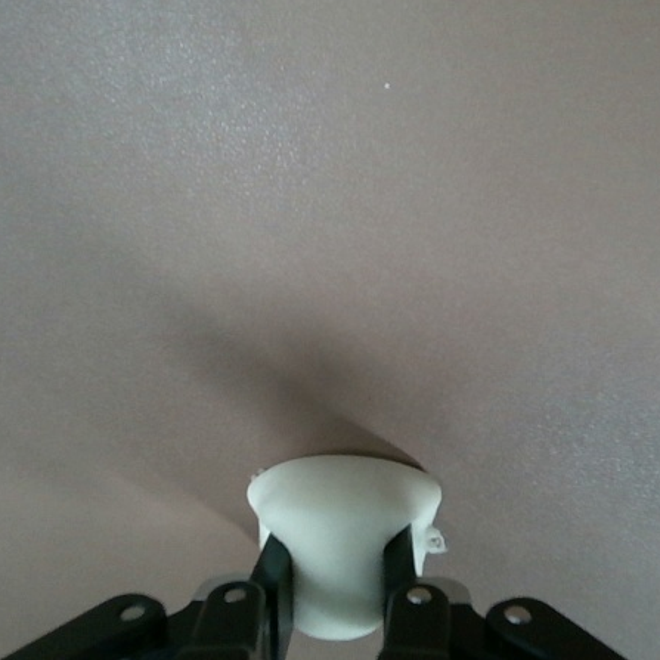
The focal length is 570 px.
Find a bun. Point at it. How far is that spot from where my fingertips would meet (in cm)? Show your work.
Where the fingertips would meet: at (340, 575), depth ≈ 16.4 cm
Bun: at (340, 548), depth ≈ 13.9 cm
Forward = object depth - fingertip depth = 13.9 - 16.4 = -2.5 cm
Right of the fingertips ≈ 0.1 cm
Down from the fingertips ≈ -1.6 cm
Total distance = √(forward² + right² + down²) = √((-2.5)² + 0.1² + (-1.6)²) = 3.0 cm
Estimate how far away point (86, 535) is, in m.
0.17
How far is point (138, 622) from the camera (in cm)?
10.7
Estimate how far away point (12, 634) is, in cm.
17.8
